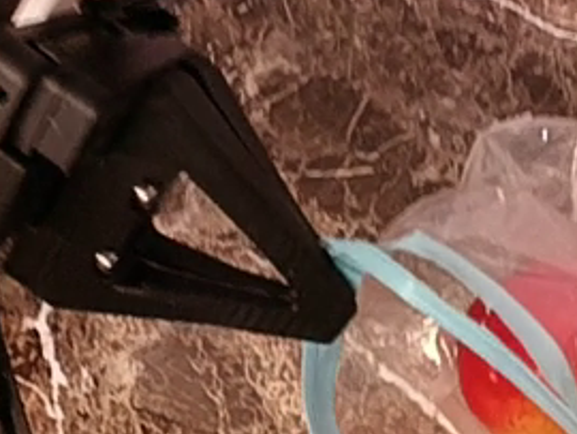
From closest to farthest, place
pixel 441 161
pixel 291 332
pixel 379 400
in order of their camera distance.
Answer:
pixel 291 332 → pixel 379 400 → pixel 441 161

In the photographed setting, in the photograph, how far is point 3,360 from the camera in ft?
1.45

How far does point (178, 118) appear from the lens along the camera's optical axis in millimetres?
163

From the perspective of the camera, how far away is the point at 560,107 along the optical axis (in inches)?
15.85

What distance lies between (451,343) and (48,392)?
0.781ft

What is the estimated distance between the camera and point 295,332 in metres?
0.19

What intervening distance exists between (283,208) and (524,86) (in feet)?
0.95

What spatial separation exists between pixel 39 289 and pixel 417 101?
310 mm

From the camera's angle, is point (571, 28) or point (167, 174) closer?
point (167, 174)

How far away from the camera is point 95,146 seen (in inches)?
6.09

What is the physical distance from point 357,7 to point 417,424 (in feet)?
0.98

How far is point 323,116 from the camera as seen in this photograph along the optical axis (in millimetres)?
460

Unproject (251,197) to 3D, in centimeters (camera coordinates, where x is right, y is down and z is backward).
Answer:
(-0.9, -0.5, -17.4)

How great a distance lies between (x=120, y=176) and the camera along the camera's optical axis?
168 mm

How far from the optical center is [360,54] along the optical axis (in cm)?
47.9

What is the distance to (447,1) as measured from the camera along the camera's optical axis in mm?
478

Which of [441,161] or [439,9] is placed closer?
[441,161]

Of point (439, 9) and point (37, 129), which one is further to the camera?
point (439, 9)

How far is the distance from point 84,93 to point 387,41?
366mm

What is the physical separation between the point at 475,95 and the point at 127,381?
0.871 feet

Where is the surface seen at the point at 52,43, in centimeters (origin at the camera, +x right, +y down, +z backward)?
(-4.9, -3.5, -14.3)

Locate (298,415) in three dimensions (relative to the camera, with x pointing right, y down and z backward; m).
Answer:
(0.004, 0.100, -0.361)

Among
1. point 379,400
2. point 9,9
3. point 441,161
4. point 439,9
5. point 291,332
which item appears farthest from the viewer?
point 439,9
